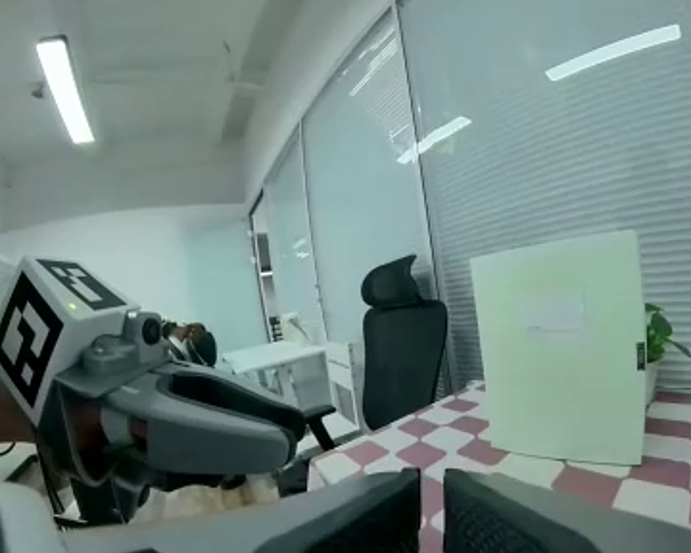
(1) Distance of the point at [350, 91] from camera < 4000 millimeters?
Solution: yes
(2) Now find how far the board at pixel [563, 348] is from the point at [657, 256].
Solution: 43.2 centimeters
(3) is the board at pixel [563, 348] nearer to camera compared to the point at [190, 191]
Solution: yes
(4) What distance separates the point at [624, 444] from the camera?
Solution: 22.3 centimeters
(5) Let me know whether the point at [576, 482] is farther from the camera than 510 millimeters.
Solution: no
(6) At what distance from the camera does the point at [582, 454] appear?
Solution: 26.6 centimeters
